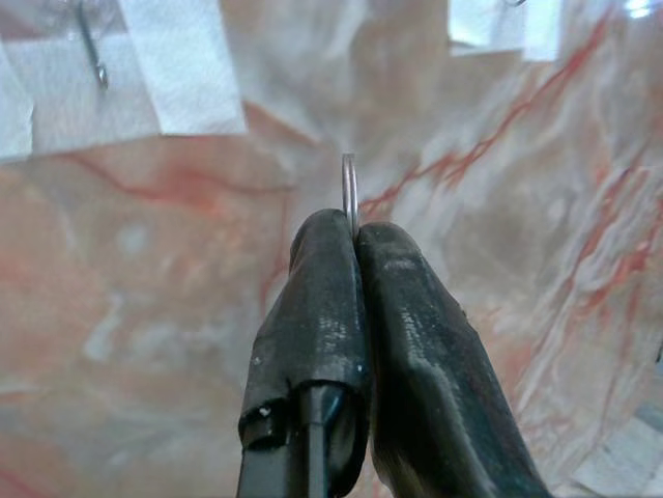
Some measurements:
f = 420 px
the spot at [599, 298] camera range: 43.2 cm
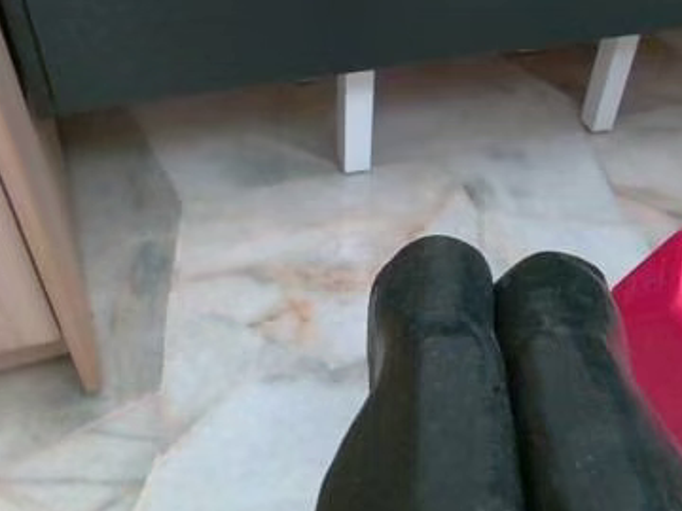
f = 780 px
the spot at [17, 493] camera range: 74.1 cm
